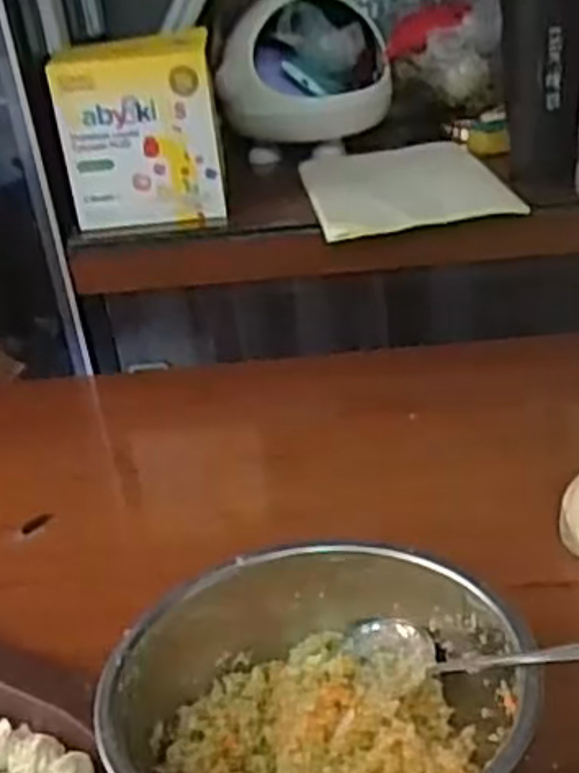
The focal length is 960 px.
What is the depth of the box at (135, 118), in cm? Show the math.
Edge pixels: (124, 39), (150, 227)
Real size ~ 17.4 cm
Size in pixels = sqrt((150 - 124)**2 + (227 - 39)**2) = 190 px
Distance from the camera = focal length * real size / size in pixels = 960 * 17.4 / 190 = 87.9 cm
